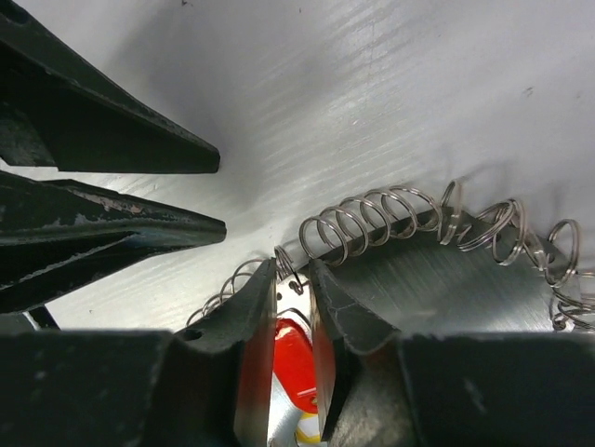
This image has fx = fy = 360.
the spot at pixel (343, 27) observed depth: 13 centimeters.
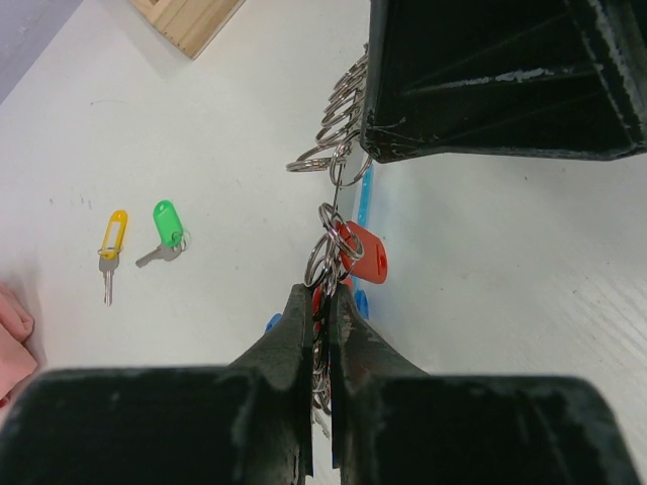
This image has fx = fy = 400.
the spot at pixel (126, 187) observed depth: 38 centimeters.
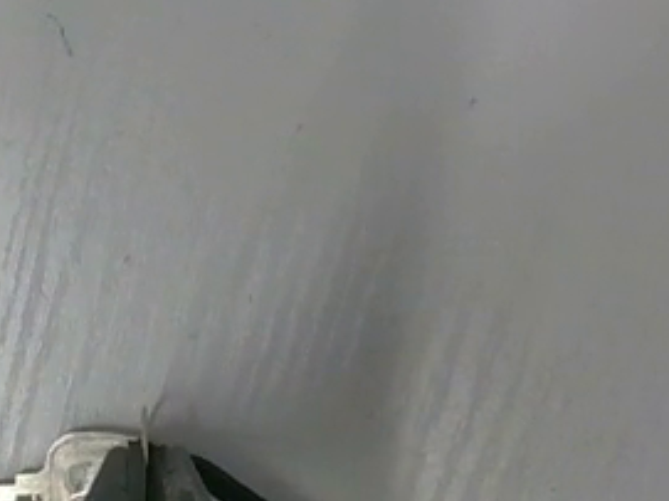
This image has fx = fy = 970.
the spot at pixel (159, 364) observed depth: 15 centimeters.
